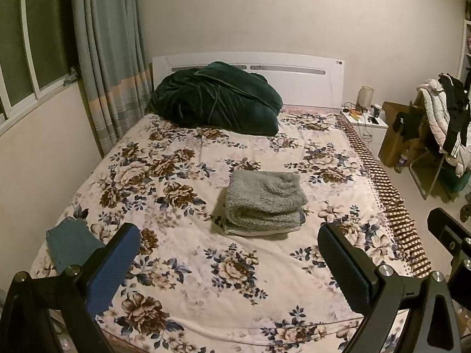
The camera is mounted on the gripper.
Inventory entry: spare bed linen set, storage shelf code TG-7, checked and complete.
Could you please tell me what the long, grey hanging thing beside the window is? It is a curtain.
Which object has the greater depth, the floral bed at 190,291 or the thing at 265,203? The thing at 265,203
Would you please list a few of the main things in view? Bed, folded grey fabric, dark green bundle, curtain, window, clothes
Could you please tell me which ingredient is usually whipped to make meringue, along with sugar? Egg whites
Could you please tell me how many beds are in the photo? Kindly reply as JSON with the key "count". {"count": 1}
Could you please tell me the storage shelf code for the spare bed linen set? TG-7
